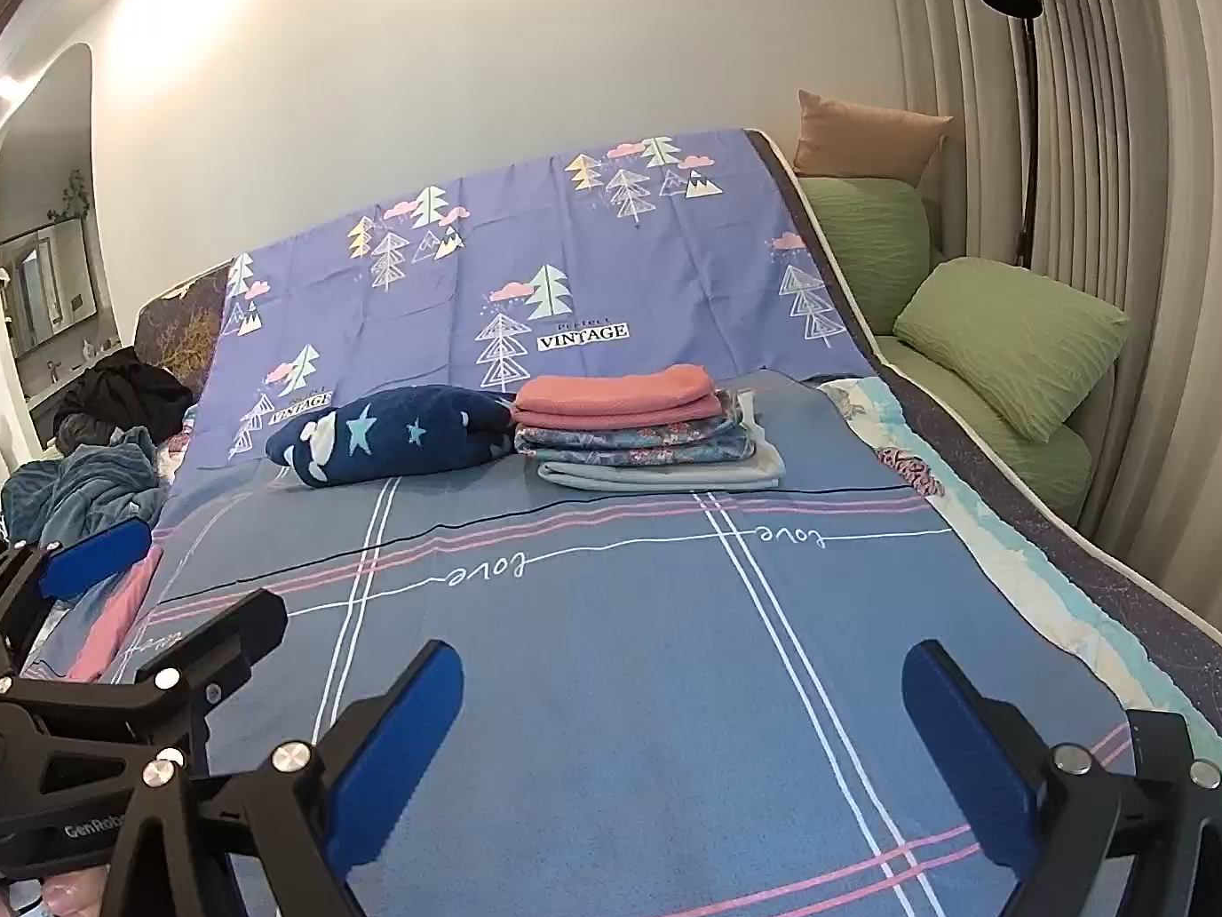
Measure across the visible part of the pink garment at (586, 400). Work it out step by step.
Real size ≈ 17.9 cm
Endpoints: (516, 406), (714, 390)
Apparent size = √((714 − 516)² + (406 − 390)²) = 199 px
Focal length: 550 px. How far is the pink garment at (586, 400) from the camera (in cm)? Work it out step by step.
Depth = focal length × real size / apparent size = 550 × 17.9 / 199 = 49.5 cm
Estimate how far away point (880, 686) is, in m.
0.311
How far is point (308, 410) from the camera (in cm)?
86.4
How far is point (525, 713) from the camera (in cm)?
28.5
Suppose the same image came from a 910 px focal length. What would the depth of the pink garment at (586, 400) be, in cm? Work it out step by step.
Depth = focal length × real size / apparent size = 910 × 17.9 / 199 = 81.9 cm
